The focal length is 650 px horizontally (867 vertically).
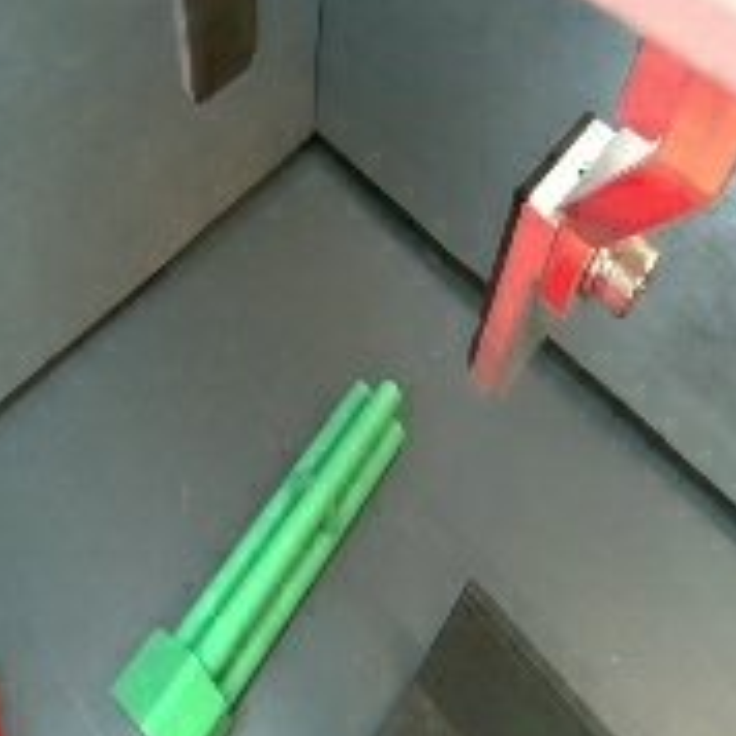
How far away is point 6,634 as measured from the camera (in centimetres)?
26.5

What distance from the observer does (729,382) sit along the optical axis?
1.033ft

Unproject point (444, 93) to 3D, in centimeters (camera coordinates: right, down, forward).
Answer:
(4.3, -11.7, 36.6)

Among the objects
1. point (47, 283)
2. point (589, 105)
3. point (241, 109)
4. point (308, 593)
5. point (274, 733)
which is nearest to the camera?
point (274, 733)

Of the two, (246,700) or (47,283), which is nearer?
(246,700)

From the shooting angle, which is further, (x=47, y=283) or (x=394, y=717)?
(x=47, y=283)

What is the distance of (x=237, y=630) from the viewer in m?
0.246

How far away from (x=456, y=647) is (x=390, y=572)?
4.5cm

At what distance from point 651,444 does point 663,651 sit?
0.077 m

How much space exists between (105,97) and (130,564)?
0.178 m

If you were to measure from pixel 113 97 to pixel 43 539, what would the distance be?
0.561 feet

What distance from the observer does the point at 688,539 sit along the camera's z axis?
316 millimetres

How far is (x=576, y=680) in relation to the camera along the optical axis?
28.4cm

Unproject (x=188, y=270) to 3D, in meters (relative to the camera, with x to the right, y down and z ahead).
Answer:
(-0.102, -0.041, 0.357)

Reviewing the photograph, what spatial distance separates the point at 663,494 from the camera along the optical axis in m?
0.325

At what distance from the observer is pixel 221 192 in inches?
14.40

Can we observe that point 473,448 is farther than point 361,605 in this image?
Yes

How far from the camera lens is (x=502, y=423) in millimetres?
334

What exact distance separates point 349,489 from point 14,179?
197 millimetres

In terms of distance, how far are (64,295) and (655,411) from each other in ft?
0.973

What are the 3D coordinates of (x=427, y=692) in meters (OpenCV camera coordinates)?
(0.023, 0.097, 0.266)

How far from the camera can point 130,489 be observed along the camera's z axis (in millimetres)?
298

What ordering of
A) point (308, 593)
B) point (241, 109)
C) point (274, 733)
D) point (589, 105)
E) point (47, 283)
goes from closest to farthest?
point (274, 733) < point (308, 593) < point (47, 283) < point (589, 105) < point (241, 109)
